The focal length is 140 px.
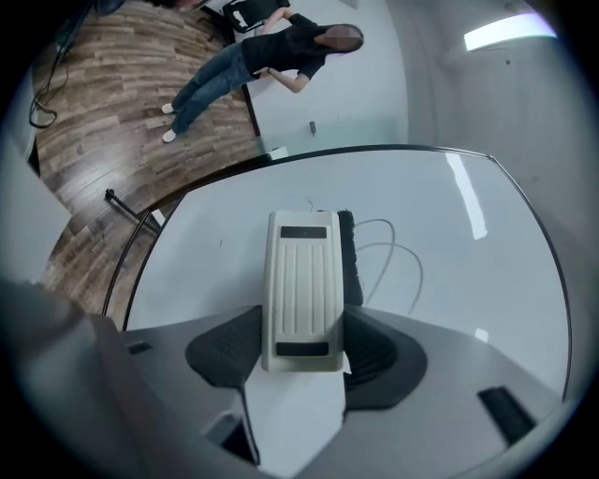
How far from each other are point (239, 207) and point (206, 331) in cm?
23.0

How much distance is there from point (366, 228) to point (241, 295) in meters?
0.164

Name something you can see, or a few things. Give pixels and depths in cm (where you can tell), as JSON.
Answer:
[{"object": "bystander", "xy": [261, 57]}, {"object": "cream eraser", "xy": [301, 281], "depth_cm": 9.0}]

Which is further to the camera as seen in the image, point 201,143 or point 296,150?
point 296,150

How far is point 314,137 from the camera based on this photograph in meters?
1.849

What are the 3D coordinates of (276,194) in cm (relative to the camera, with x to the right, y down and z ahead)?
(-4.4, -7.5, 23.2)

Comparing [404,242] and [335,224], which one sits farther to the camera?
[404,242]

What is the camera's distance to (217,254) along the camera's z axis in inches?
7.64

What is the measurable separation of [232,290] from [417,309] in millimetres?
198

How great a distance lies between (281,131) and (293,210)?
2344 mm

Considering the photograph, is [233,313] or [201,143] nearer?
[233,313]

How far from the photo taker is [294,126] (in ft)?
5.884

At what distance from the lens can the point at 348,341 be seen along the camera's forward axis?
0.247 feet

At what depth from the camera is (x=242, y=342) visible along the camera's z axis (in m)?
0.064

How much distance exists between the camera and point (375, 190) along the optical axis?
18.4cm

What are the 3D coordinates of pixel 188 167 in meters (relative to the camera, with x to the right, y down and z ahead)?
(-1.089, -0.676, 1.057)

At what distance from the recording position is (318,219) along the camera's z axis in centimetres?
10.2

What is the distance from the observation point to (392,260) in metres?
0.130
